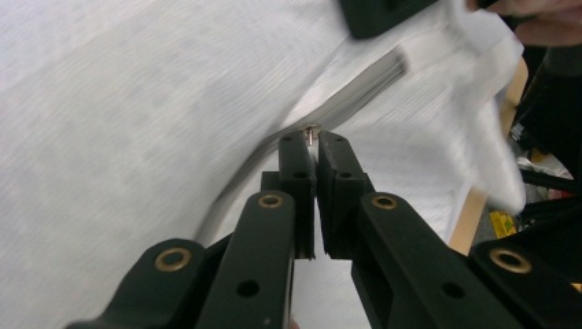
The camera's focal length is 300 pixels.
5 inches — is the zipper at [343, 96] closer than that to the camera?
A. No B. Yes
Answer: A. No
Tell me if the surface at [559, 139] is beyond 30 inches from the camera.
A. Yes B. No
Answer: A. Yes
Tell me the distance from the camera to the surface at [409, 148].
A. 3.2 inches B. 7.0 inches
Answer: B. 7.0 inches
depth from camera for the surface at [51, 118]
A. 4.0 inches B. 2.0 inches
Answer: A. 4.0 inches
